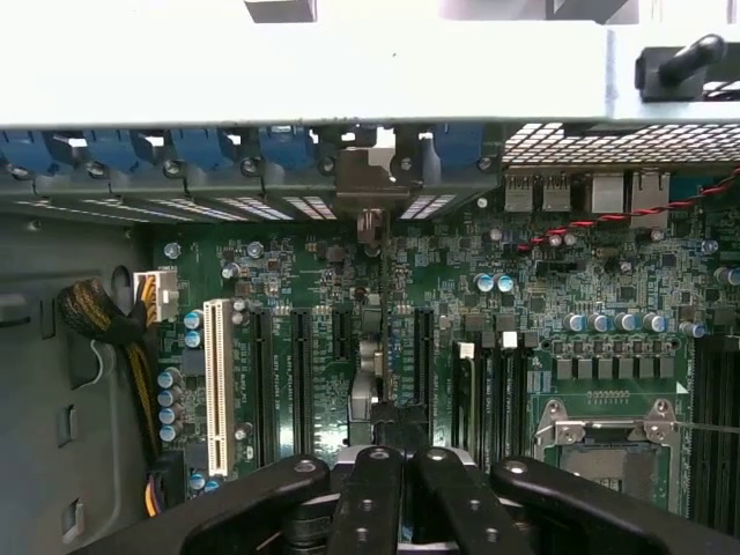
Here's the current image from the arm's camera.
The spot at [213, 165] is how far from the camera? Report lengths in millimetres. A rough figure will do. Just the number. 114
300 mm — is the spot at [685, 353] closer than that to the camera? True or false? True
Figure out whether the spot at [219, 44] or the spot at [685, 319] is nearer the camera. spot at [219, 44]
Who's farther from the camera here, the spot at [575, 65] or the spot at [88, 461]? spot at [88, 461]
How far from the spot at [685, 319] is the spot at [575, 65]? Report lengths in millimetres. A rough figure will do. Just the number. 206
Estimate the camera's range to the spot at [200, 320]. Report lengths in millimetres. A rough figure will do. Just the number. 226
